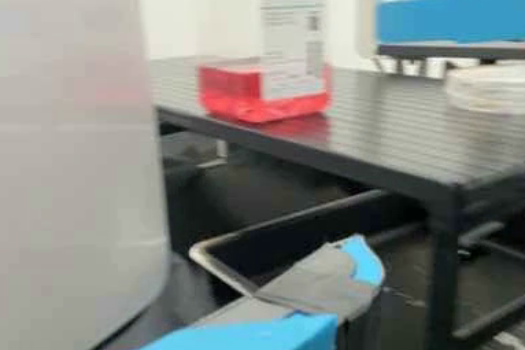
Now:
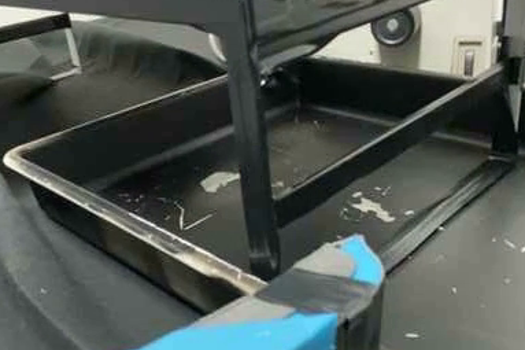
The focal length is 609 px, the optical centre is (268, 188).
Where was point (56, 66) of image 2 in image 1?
[203, 154]
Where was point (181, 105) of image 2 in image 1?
[331, 216]
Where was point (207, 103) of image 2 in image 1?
[352, 216]
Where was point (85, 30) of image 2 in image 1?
hidden
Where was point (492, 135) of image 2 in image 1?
out of view
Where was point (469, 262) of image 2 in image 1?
out of view
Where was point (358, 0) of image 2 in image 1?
out of view
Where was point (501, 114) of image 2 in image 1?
out of view
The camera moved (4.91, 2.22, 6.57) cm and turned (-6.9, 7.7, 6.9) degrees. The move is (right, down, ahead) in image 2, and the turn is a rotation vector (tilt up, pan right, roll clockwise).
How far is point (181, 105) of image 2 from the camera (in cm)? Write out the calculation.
In image 1: (331, 216)
Lens distortion: small
With the camera's turn undone = (331, 216) rotated by (6.9, -7.7, -6.9) degrees = (248, 140)
Parallax in x = 248 − 181 = 67 px
Pixels from centre = 248 − 268 = -20 px
Depth = (focal length × move right − pixels from centre × move ahead) ÷ parallax = (609 × 4.91 − (-20) × 6.57) ÷ 67 = (2990.19 − (-131.4)) ÷ 67 = 3121.59 ÷ 67 = 46.6 cm
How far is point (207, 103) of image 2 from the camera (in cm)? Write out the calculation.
In image 1: (352, 216)
Lens distortion: small
With the camera's turn undone = (352, 216) rotated by (6.9, -7.7, -6.9) degrees = (268, 137)
Parallax in x = 268 − 207 = 61 px
Pixels from centre = 268 − 268 = 0 px
Depth = (focal length × move right − pixels from centre × move ahead) ÷ parallax = (609 × 4.91 − 0 × 6.57) ÷ 61 = (2990.19 − 0) ÷ 61 = 2990.19 ÷ 61 = 49.0 cm
